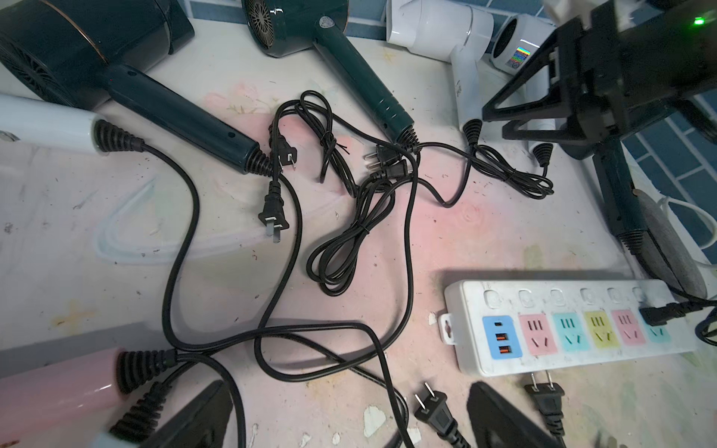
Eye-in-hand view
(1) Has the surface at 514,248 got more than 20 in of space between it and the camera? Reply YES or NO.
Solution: NO.
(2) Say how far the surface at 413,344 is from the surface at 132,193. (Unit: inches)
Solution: Somewhere around 10.8 in.
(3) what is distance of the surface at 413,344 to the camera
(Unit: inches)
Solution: Its depth is about 9.0 in.
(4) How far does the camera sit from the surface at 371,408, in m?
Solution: Estimated at 0.201 m.
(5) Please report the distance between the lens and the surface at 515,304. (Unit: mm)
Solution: That's 235 mm.
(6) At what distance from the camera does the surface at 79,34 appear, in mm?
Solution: It's about 193 mm away.
